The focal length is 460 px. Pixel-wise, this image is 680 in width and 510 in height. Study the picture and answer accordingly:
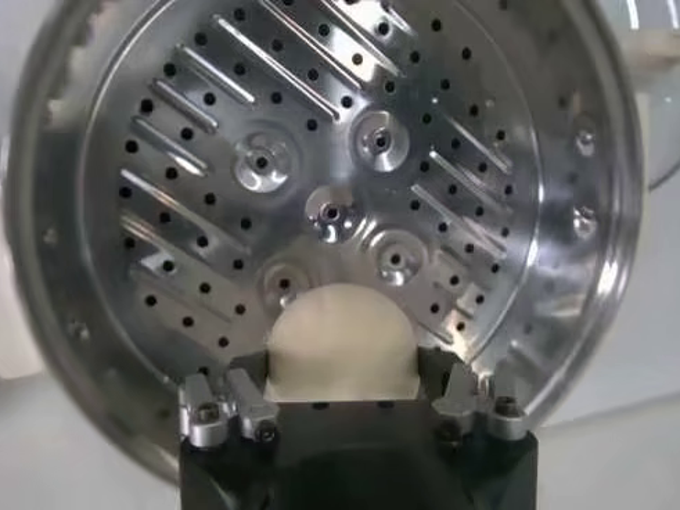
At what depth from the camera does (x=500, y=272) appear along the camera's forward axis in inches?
12.24

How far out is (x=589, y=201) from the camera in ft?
0.874

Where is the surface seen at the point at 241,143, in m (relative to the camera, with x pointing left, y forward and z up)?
(0.056, 0.260, 0.063)

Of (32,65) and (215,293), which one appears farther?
(215,293)

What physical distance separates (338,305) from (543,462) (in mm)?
464

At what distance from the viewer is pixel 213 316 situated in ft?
0.903

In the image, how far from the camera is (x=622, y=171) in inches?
9.62

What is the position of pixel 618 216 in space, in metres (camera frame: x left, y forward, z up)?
(-0.151, 0.249, 0.021)

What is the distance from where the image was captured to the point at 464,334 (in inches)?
12.27

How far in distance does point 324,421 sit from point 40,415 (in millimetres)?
370

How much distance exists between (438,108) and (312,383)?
0.179 m

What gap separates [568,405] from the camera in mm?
542

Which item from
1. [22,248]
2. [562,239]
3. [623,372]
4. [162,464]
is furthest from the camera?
[623,372]

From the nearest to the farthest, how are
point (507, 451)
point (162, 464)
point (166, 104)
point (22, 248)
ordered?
point (507, 451), point (22, 248), point (162, 464), point (166, 104)

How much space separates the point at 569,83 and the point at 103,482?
505 millimetres

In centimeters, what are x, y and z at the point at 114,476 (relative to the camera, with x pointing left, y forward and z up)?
(21.8, 43.0, -21.3)

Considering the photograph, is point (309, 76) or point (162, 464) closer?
point (162, 464)

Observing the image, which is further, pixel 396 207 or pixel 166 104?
pixel 396 207

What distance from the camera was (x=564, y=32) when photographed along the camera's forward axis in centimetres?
23.5

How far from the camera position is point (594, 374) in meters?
0.543

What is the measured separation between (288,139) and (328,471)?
0.188m

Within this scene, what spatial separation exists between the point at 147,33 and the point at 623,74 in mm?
240

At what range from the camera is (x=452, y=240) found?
0.985 feet
